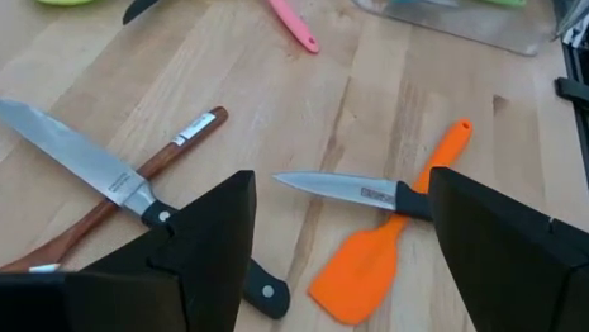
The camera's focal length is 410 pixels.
With x counting up from the image's left edge, would assigning the orange spatula at (380, 257)'s x to the big knife at (82, 157) by mistake give an x that is too small or too large? Answer: too large
Poking the big knife at (82, 157) so it drifts away from the small black-handled knife at (355, 190): right or left side, as the camera sees it? Answer: right
Turn this picture upside down. Is the brown-handled spoon at (166, 152) then on the left or right of the orange spatula at (380, 257)? Answer: right
Working up from the photo's lower edge, would the small black-handled knife at (355, 190) be met later than the orange spatula at (380, 257)? Answer: yes
If the brown-handled spoon at (166, 152) were spun around to face directly away from the small black-handled knife at (355, 190), which side of the picture would it be facing, left or right? Answer: left
Working up from the photo's lower edge, would the small black-handled knife at (355, 190) be met sooner than the orange spatula at (380, 257)? Answer: no
